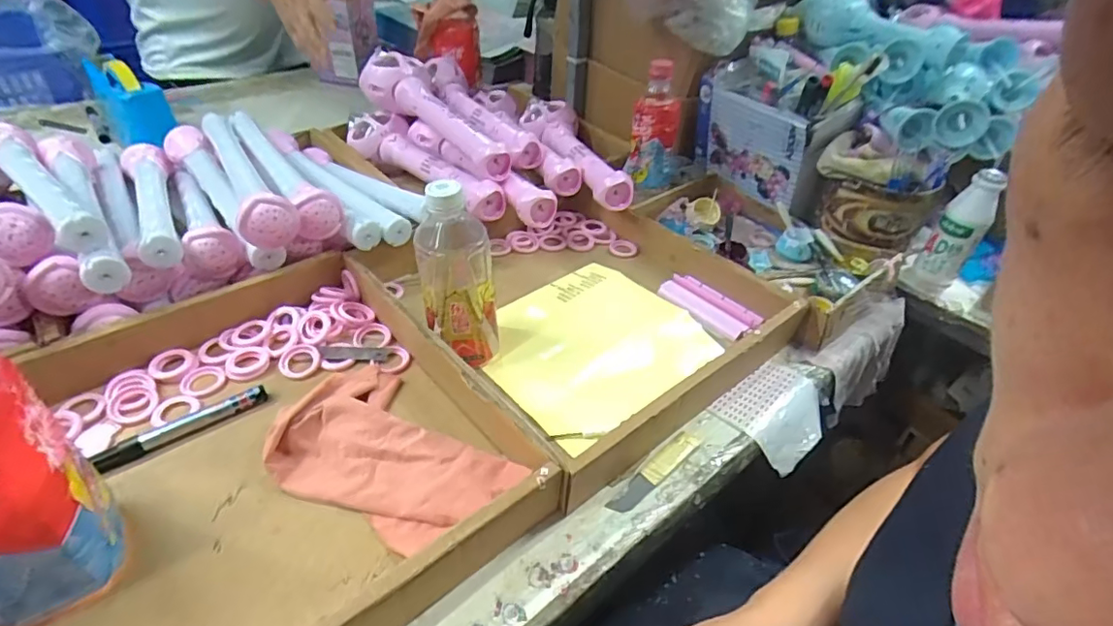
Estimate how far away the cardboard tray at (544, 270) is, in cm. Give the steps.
Edge pixels: (356, 255), (571, 510)
Actual size ≈ 37.5 cm
Apparent size = √((571 − 356)² + (510 − 255)²) = 334 px
Focal length ≈ 550 px
Depth = focal length × actual size / apparent size = 550 × 37.5 / 334 = 61.8 cm
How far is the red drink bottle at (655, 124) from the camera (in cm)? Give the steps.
Edge pixels: (667, 59), (644, 189)
Actual size ≈ 18.1 cm
Apparent size = √((667 − 644)² + (189 − 59)²) = 132 px
Depth = focal length × actual size / apparent size = 550 × 18.1 / 132 = 75.4 cm
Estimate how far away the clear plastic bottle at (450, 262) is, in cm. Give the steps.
Edge pixels: (450, 179), (469, 365)
Actual size ≈ 17.4 cm
Apparent size = √((469 − 450)² + (365 − 179)²) = 187 px
Depth = focal length × actual size / apparent size = 550 × 17.4 / 187 = 51.2 cm
